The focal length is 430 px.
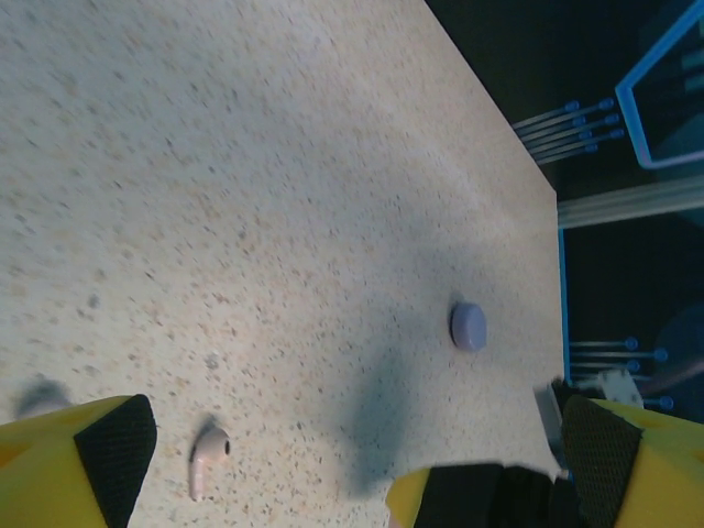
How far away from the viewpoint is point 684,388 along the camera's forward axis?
645 mm

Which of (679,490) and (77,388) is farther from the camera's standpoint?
(77,388)

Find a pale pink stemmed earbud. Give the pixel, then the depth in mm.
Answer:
(206, 457), 202 mm

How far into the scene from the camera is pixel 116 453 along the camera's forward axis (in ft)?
0.266

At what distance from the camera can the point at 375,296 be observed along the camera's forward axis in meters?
0.331

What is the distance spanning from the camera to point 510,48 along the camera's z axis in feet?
1.701

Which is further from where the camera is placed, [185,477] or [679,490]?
[185,477]

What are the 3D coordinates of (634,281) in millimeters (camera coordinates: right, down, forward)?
(491, 31, 738)

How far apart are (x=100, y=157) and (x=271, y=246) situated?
0.330 ft

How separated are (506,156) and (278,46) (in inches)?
16.79

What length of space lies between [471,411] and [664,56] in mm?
476

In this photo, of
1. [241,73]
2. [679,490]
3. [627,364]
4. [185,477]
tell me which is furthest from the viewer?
[627,364]

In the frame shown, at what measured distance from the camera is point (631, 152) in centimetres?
66.9

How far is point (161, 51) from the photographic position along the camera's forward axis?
0.717 ft

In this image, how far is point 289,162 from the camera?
0.917 feet

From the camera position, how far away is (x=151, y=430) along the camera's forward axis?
9.4cm

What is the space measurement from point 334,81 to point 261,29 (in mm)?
70

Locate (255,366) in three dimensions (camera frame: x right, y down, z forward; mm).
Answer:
(-54, 58, 238)
